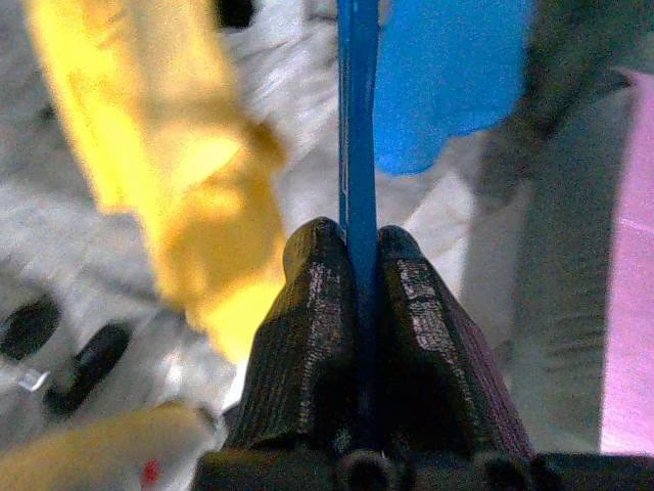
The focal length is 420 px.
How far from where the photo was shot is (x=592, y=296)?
1.668ft

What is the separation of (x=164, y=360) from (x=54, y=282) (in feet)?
0.918

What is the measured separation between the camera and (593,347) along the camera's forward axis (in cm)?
47.9

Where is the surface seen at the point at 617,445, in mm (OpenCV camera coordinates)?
(289, 207, 404)

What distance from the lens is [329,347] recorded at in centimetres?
5.7

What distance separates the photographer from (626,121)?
0.552m

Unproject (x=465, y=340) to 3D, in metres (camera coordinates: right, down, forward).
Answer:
(0.021, 0.015, 0.062)

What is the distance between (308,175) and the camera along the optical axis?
972 mm

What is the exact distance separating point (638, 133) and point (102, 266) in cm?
92.9

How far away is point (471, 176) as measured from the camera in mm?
999

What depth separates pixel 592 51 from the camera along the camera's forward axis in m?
0.832

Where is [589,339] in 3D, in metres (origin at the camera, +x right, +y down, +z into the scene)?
(0.317, 0.123, 0.491)

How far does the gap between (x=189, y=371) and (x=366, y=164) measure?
2.513 feet

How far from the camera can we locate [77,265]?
82.3 cm

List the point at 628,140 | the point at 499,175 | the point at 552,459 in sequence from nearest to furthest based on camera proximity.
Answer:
the point at 552,459
the point at 628,140
the point at 499,175

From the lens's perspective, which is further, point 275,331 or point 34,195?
point 34,195

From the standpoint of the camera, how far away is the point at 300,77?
1.092 metres

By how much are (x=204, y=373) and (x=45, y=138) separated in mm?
669

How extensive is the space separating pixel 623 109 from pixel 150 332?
859mm

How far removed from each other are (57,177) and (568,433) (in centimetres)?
105.1

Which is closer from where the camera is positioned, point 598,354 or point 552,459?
point 552,459

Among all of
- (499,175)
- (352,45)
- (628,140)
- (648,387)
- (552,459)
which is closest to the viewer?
(552,459)
